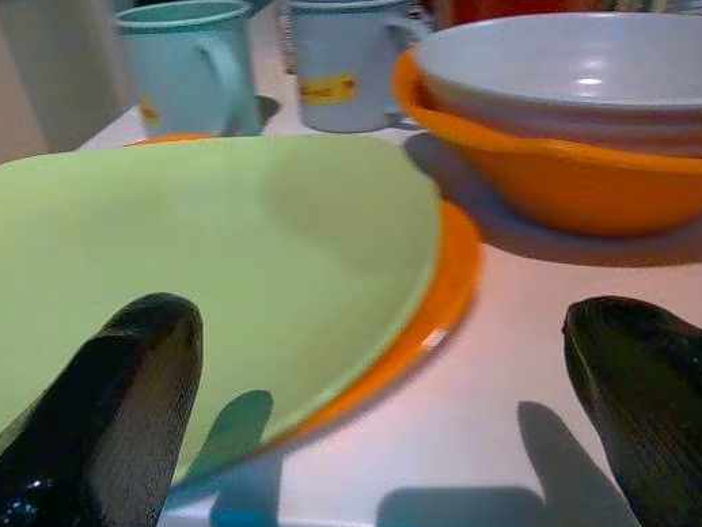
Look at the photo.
Next, the distance between the point at 602,136 and the point at 338,288. Use cm. 9.7
Please tell me the depth of the orange plate at 451,272 as seen from the camera. Use cm. If it isn't there, say absent. 18.5
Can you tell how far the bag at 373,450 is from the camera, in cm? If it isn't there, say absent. absent
Checking: how far is the point at 591,243 from my camera right now, in cm? 22.5
